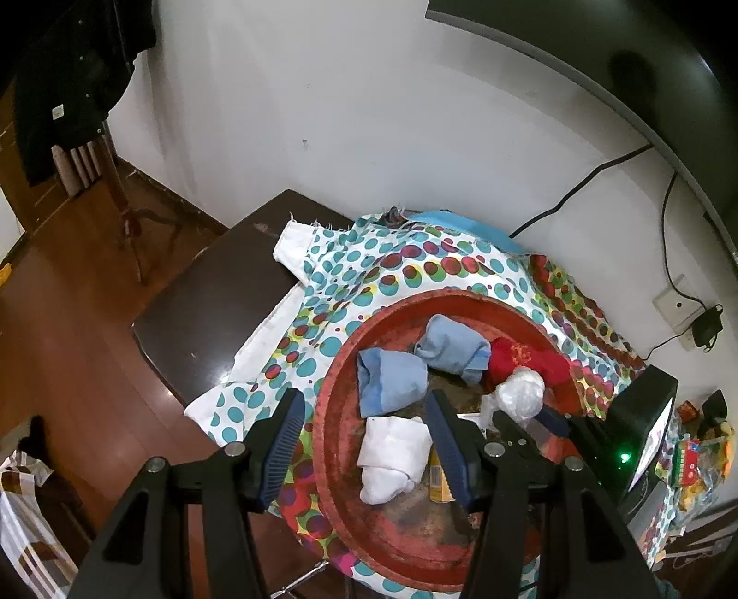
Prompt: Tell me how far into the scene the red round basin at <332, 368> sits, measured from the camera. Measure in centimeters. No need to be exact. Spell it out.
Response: Twenty-five centimetres

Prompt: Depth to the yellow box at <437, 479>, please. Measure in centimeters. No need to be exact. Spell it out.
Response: Twenty-three centimetres

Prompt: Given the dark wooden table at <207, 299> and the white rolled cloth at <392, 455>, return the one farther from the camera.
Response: The dark wooden table

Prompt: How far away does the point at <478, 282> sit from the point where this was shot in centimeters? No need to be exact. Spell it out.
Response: Thirty-five centimetres

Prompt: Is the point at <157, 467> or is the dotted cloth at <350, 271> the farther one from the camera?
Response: The dotted cloth at <350, 271>

